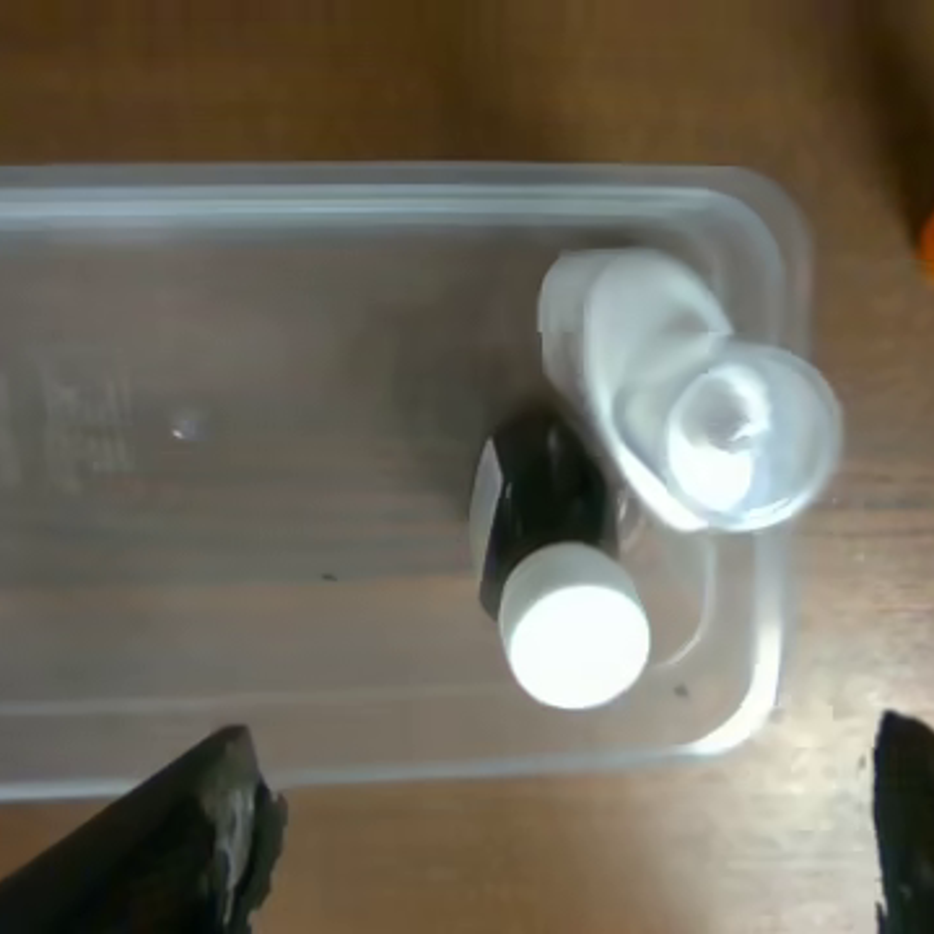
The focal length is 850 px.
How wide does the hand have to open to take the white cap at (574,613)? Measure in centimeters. about 3.0 centimeters
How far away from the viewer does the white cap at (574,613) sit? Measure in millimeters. about 179 millimeters
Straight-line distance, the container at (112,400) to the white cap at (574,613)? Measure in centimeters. about 17.3 centimeters
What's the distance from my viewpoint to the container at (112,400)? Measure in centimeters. about 26.5 centimeters
